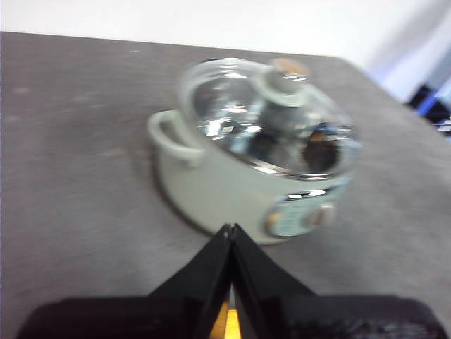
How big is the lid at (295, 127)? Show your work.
True size ≈ 23.3 cm
Opposite edges: (193, 67), (353, 161)
Size in pixels = √((353 - 193)² + (161 - 67)²) = 186 px
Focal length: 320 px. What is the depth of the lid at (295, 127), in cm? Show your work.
Distance = focal length × true size / size in pixels = 320 × 23.3 / 186 = 40.1 cm
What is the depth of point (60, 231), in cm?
34.6
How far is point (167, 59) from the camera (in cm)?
71.0
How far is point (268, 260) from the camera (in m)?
0.097
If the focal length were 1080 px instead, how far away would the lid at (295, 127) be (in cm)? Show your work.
Distance = focal length × true size / size in pixels = 1080 × 23.3 / 186 = 135.3 cm
